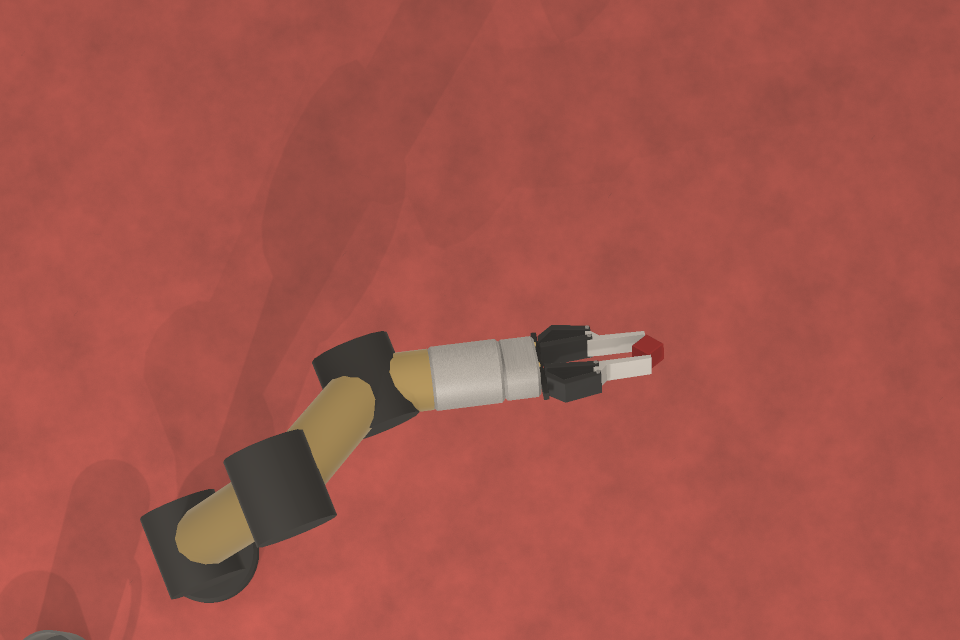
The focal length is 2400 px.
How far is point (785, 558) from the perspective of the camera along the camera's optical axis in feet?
9.142

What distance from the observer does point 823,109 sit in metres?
2.869

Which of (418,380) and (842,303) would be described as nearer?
(418,380)

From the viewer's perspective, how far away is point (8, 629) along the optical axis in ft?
9.080

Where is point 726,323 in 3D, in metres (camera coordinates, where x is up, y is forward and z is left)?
(-0.004, 2.828, -0.290)

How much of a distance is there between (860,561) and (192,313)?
32.74 inches

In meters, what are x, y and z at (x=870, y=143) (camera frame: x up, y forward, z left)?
(0.210, 2.863, -0.465)

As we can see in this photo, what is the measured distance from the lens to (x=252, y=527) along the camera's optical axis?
94.39 inches

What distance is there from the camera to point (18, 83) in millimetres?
2867

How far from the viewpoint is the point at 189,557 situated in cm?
255.1

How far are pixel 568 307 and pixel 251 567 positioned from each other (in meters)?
0.479

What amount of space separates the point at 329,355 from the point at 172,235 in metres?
0.394

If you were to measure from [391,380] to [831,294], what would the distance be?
1.964 ft

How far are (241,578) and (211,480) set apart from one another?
0.127m

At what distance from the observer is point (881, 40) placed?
2.883 m

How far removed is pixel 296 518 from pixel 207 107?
67.9 centimetres

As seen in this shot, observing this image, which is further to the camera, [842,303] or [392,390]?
[842,303]

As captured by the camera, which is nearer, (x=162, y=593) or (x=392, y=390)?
(x=392, y=390)

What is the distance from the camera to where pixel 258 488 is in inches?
93.86

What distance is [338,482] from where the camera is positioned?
279.6 cm

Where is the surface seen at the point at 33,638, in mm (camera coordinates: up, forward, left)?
(-356, 2684, 499)
